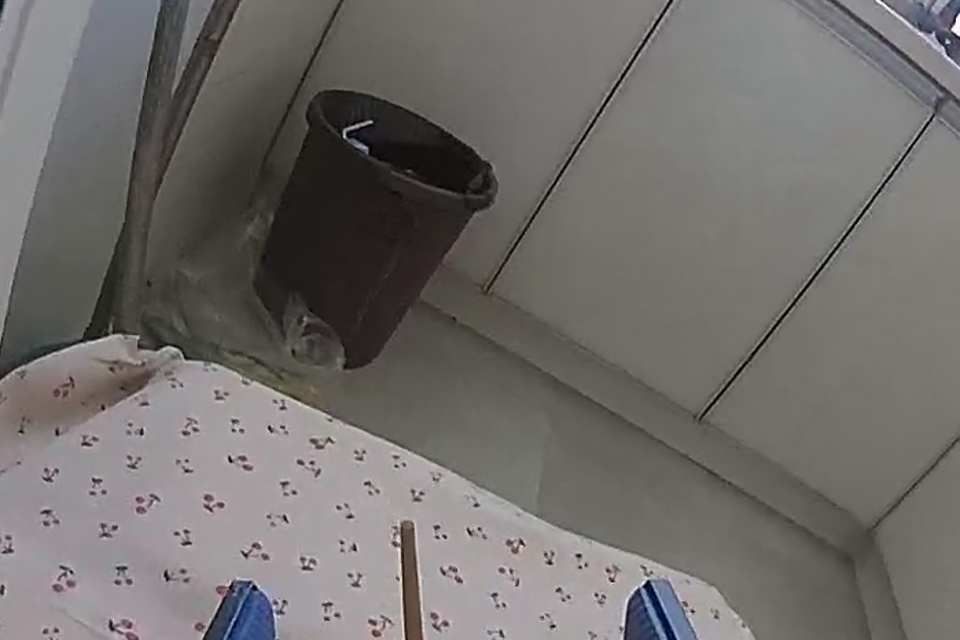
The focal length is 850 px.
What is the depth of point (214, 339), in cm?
99.7
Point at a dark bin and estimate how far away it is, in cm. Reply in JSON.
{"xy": [382, 188], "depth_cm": 95.4}
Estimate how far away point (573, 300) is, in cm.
129.5
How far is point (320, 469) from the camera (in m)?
0.563
